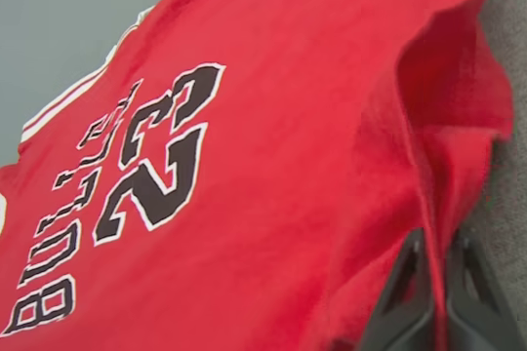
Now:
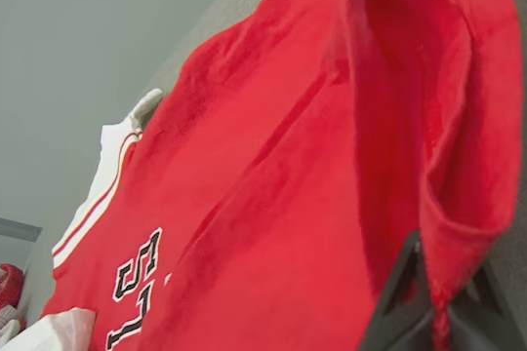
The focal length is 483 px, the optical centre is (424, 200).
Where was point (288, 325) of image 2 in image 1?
[268, 255]
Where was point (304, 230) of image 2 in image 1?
[298, 160]
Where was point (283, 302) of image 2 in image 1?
[265, 233]
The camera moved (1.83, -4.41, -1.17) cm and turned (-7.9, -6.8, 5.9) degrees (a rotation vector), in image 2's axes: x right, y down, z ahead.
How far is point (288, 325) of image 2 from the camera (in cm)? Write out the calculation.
In image 1: (268, 255)
Lens distortion: small
Corrected for the turn = (268, 255) rotated by (7.9, 6.8, -5.9) degrees = (333, 200)
Disparity in y = 200 - 325 = -125 px
Pixels from centre = 200 - 200 = 0 px
Depth = (focal length * move down - pixels from centre * move ahead) / disparity = (483 * (-4.41) - 0 * (-1.17)) / (-125) = (-2130.03 - 0) / (-125) = -2130.03 / (-125) = 17.0 cm
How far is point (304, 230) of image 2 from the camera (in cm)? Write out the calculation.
In image 1: (298, 160)
Lens distortion: small
Corrected for the turn = (298, 160) rotated by (7.9, 6.8, -5.9) degrees = (349, 104)
Disparity in y = 104 - 230 = -126 px
Pixels from centre = 104 - 200 = -96 px
Depth = (focal length * move down - pixels from centre * move ahead) / disparity = (483 * (-4.41) - (-96) * (-1.17)) / (-126) = (-2130.03 - 112.32) / (-126) = -2242.35 / (-126) = 17.8 cm
